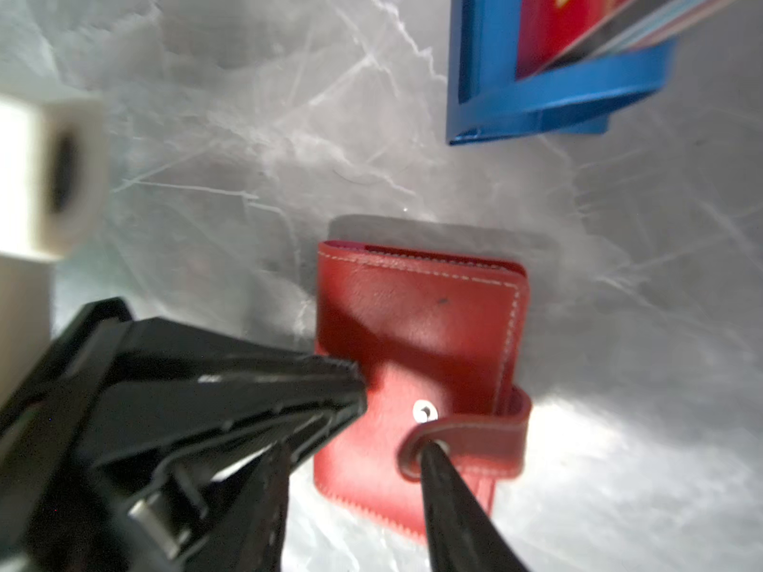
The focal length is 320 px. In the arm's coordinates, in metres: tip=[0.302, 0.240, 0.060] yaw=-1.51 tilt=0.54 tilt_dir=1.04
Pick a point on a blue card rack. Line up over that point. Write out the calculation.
Blue card rack: at (498, 106)
Where the gripper would land: (395, 387)
Error right in the image ≈ 0.034 m
Error up in the image ≈ 0.090 m
Image right, in the arm's axes = (cos(yaw), sin(yaw)) = (cos(-1.51), sin(-1.51)) = (0.061, -0.998)
Image up, in the arm's axes = (-sin(yaw), cos(yaw)) = (0.998, 0.061)
Move = error right × image right + error up × image up = 0.034 × (0.061, -0.998) + 0.090 × (0.998, 0.061) = (0.092, -0.028) m
Goal = tip + move = (0.302, 0.240) + (0.092, -0.028) = (0.394, 0.212) m
Distance to move = √(0.092² + (-0.028)²) = 0.096 m
Lined up before the move (within 0.02 m)? 0.096 ≥ 0.02, so no
